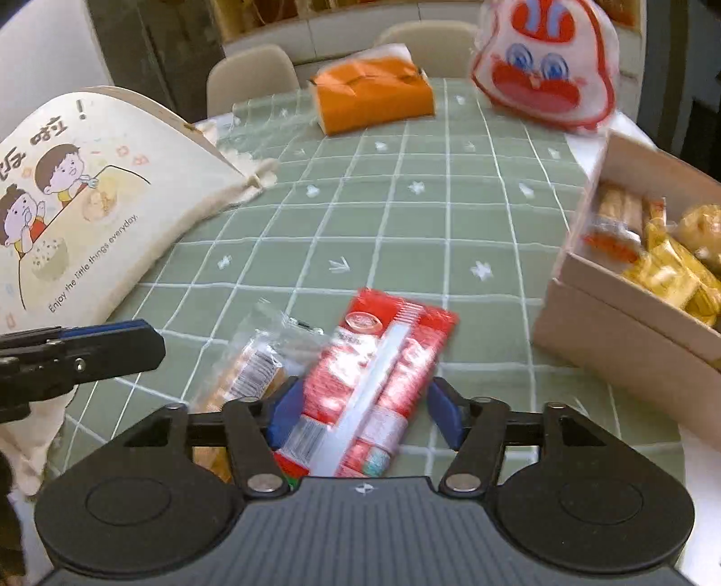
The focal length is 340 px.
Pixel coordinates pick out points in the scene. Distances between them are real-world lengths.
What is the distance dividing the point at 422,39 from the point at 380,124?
0.624 m

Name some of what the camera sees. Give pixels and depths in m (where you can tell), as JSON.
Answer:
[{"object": "red snack packet", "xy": [377, 373], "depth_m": 0.162}, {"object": "cardboard box", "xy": [631, 325], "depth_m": 0.113}, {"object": "biscuit packet", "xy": [245, 369]}]

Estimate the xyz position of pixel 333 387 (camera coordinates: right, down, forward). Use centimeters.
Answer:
(-1.6, 4.0, 16.2)

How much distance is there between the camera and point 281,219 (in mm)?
284

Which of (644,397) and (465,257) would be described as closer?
(644,397)

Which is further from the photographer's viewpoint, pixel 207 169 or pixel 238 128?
pixel 238 128

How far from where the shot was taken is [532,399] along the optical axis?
0.497 ft

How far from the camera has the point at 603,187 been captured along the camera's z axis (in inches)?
8.70

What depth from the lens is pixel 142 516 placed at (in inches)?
1.59

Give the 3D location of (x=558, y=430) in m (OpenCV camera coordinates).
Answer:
(0.048, 0.031, 0.070)

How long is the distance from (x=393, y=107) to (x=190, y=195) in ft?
0.879

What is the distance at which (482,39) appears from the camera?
32.6 cm

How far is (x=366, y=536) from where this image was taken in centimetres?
4.5

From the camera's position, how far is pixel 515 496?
50 mm

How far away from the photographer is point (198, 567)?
0.034 meters

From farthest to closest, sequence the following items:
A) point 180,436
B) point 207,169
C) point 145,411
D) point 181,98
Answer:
point 181,98 > point 207,169 > point 145,411 > point 180,436

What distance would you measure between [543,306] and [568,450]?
10.1cm

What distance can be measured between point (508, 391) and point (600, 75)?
39.5 centimetres
